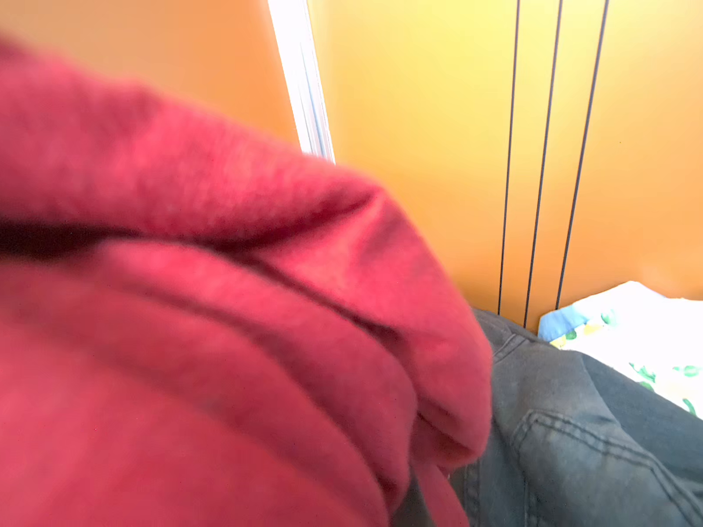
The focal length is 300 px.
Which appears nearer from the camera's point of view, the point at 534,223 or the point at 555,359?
the point at 555,359

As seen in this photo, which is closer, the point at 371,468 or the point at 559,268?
the point at 371,468

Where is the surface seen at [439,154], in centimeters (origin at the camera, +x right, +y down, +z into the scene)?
(12.8, -14.8, 41.8)

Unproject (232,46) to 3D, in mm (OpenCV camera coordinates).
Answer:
(-175, -302, 440)

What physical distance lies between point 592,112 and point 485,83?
0.380 feet

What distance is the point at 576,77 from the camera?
277 mm

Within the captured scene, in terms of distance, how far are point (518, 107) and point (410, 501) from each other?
0.382 m

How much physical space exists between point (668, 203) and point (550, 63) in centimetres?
17.2

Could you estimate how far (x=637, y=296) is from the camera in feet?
0.898

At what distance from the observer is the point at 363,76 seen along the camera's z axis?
45.5 cm

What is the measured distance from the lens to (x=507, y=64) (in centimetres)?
31.4

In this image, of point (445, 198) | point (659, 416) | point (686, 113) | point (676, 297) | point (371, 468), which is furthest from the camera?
point (445, 198)

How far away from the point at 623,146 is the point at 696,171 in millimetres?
58

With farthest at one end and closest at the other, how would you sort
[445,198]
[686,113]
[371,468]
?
[445,198] → [686,113] → [371,468]

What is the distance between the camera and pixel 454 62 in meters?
0.352

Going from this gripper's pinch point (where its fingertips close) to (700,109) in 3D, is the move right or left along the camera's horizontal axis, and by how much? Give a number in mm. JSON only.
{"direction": "right", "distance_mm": 289}

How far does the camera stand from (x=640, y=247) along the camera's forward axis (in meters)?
0.296

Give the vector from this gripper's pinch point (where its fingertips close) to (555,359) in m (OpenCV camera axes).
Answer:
(0.165, 0.027, 0.142)

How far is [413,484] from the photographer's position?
66 millimetres

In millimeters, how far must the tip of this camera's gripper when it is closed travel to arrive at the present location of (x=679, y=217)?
365

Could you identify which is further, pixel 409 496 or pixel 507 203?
pixel 507 203

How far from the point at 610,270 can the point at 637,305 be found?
0.064 metres

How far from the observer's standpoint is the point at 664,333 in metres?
0.254

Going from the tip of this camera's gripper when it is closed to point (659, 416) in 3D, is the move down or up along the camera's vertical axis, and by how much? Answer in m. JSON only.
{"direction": "down", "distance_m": 0.057}

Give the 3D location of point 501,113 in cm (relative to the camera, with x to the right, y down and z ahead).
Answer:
(17.9, -16.7, 33.9)

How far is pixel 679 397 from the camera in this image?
232 millimetres

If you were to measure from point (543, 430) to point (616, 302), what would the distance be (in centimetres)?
18.9
